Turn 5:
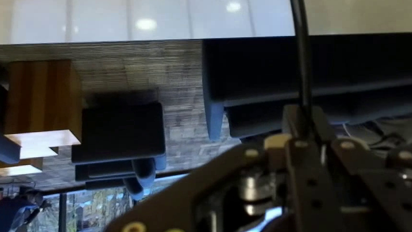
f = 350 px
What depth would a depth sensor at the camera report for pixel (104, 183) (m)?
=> approximately 4.14m
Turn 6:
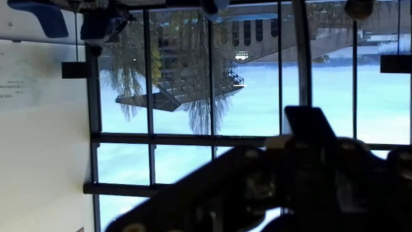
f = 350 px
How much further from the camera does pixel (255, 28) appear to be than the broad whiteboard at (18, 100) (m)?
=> approximately 0.95m
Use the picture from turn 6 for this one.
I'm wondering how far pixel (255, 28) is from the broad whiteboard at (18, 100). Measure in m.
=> approximately 4.10m
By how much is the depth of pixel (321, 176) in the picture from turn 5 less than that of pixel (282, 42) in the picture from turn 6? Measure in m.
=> 6.37m
